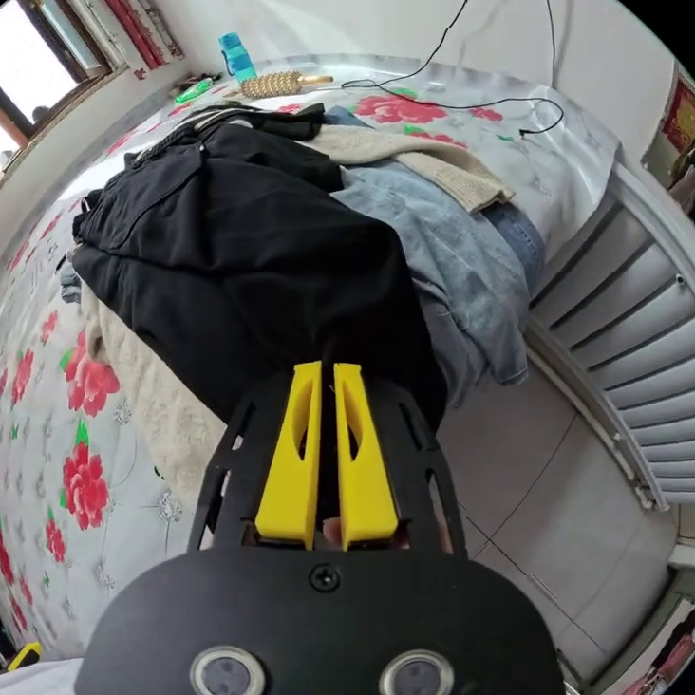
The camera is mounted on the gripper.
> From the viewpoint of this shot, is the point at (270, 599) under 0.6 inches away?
No.
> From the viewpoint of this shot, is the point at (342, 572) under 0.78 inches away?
No.
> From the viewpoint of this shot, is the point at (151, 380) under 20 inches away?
Yes.
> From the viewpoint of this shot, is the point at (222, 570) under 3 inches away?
Yes.
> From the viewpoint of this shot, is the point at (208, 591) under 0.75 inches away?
No.
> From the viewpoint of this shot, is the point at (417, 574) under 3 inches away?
Yes.
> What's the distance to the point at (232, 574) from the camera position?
1.5 inches.
